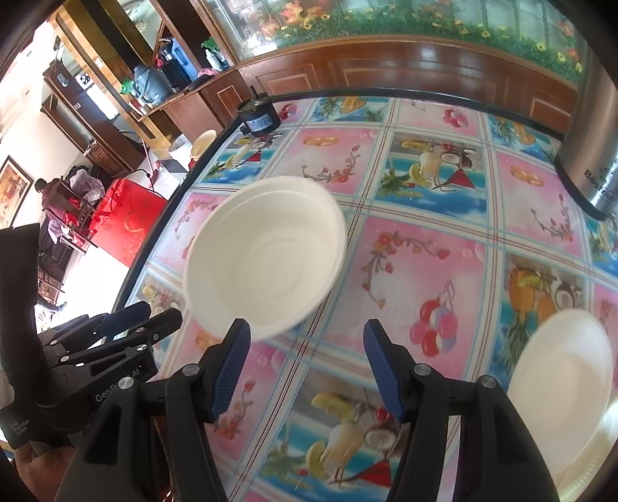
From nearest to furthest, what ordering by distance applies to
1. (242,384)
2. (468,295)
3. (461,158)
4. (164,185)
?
1. (468,295)
2. (242,384)
3. (461,158)
4. (164,185)

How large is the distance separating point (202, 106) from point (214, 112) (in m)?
0.08

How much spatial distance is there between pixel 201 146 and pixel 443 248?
0.97 meters

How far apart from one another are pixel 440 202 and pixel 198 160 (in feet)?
1.33

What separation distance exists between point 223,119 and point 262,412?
1.43 meters

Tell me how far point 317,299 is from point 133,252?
0.62 metres

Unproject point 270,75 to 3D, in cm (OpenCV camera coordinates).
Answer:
(-17.9, -93.0, 91.2)

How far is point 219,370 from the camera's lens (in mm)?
76

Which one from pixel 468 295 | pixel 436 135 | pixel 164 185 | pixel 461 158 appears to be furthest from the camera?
pixel 164 185

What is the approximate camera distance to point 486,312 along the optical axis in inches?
5.98

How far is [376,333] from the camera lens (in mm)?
100

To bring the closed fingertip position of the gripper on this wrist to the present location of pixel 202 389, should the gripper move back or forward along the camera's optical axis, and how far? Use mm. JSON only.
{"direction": "back", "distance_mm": 61}

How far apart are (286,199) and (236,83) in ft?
4.03

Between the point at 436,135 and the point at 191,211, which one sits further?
the point at 191,211

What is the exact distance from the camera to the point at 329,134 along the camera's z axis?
0.30 metres

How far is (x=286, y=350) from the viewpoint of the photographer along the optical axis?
0.19 metres

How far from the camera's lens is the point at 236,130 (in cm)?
40.7

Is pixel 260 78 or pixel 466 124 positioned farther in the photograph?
pixel 260 78

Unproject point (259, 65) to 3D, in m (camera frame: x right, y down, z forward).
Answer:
(-0.234, -0.967, 0.859)

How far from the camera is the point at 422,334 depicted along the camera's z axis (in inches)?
6.47

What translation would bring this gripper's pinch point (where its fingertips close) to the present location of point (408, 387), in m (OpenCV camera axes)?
(0.034, 0.007, -0.061)

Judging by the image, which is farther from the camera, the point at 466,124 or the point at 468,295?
the point at 466,124

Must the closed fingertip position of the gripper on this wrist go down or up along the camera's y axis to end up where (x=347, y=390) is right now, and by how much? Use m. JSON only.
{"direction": "down", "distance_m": 0.065}

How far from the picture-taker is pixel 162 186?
77.70 inches

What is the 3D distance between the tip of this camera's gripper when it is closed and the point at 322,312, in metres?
0.07

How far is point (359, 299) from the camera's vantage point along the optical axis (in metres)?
0.19

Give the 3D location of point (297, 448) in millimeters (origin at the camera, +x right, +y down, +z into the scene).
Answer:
(-8, 155, 152)
